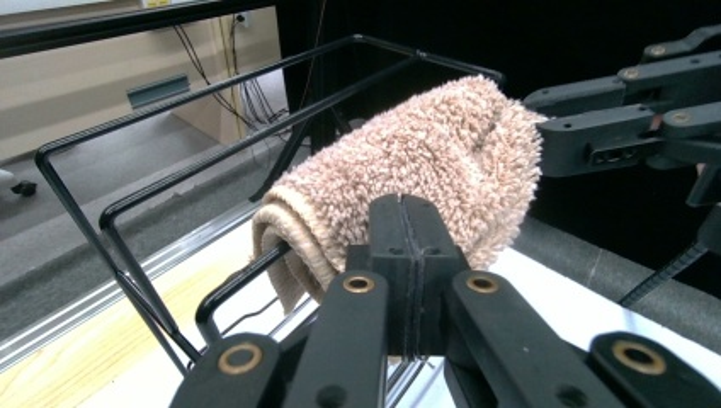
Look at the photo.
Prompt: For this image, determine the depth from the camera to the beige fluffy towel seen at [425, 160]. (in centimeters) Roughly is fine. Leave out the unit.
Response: 13

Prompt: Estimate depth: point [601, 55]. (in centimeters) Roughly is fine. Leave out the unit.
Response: 91

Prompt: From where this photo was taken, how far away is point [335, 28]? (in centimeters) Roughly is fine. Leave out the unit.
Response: 127

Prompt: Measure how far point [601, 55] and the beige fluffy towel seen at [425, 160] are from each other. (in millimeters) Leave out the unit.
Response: 1027

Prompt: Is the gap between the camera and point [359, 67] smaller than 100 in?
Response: yes

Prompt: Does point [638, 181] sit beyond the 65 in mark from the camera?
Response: no

